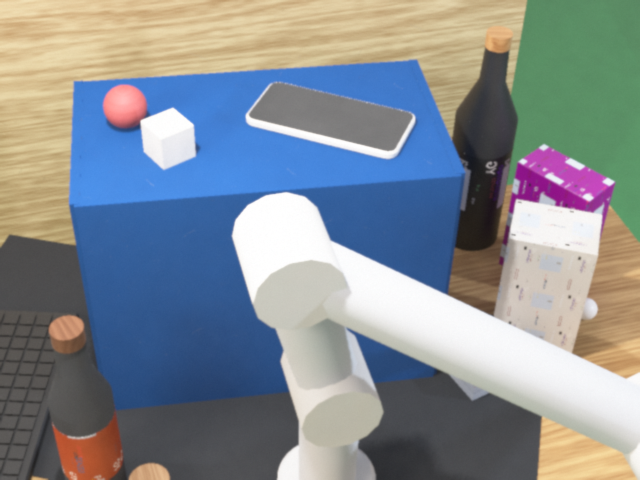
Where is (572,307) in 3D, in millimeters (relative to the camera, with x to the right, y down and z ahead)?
(281, 75, 1150)

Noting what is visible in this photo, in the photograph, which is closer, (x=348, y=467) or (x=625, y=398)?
(x=625, y=398)

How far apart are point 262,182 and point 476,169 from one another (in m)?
0.377

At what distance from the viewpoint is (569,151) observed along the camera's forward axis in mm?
2881

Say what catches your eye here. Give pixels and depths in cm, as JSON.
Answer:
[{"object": "ball", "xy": [125, 106], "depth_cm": 100.7}]

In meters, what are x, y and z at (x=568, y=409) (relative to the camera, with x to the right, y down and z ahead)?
(0.202, 0.138, 0.840)

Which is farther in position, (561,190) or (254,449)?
(561,190)

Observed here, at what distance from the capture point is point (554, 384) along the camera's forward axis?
0.834m

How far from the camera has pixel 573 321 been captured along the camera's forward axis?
1163mm

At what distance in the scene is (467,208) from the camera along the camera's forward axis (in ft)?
4.274

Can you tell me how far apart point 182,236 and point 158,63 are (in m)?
0.555

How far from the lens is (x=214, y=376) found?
1.124 m

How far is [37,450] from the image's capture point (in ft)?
3.545

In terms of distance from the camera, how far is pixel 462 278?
1.308 m

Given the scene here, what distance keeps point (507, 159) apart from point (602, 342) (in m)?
0.247

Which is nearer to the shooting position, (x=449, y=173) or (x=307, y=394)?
(x=307, y=394)

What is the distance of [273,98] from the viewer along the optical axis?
106.9 centimetres

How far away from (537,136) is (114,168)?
83.46 inches
